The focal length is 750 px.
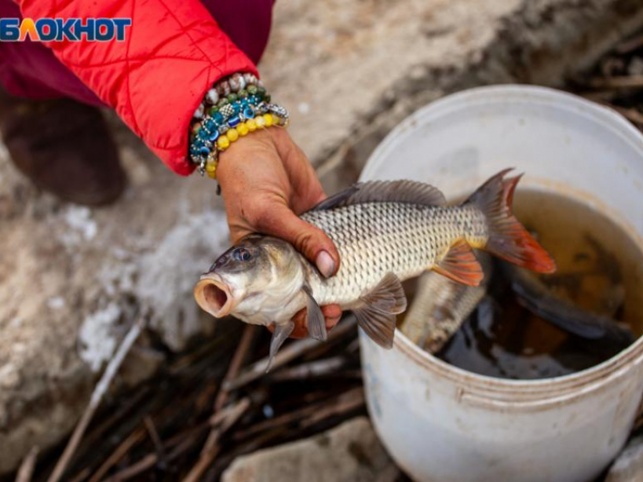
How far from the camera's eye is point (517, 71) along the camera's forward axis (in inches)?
114

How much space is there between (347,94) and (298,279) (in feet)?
4.72

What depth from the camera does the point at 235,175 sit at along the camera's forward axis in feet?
5.34

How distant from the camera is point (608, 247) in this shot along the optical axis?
227 cm

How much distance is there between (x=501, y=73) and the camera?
285 cm

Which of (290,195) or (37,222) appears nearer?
(290,195)

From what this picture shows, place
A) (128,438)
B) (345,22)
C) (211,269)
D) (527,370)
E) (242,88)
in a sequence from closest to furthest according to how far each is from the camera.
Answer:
1. (211,269)
2. (242,88)
3. (527,370)
4. (128,438)
5. (345,22)

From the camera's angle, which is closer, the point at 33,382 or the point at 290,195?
the point at 290,195

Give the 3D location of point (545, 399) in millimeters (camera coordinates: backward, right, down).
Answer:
(-1599, 477, 338)

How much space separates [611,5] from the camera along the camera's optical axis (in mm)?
3088

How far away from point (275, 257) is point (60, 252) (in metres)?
1.31

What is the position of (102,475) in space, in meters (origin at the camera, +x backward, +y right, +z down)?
(-2.35, -0.69, 0.74)

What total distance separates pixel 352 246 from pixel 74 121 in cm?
142

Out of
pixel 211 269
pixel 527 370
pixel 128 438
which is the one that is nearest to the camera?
pixel 211 269

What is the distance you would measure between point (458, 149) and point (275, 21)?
1071 mm

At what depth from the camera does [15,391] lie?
7.28 ft

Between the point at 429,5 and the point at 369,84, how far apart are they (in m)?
0.48

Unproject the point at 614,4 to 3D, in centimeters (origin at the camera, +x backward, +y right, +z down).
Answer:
(-310, 121, -98)

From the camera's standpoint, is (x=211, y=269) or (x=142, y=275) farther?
(x=142, y=275)

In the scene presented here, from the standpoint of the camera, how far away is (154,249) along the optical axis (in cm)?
246

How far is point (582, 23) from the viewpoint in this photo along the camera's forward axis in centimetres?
304

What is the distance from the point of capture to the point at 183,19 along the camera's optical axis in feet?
5.37

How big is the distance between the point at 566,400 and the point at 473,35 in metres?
1.64
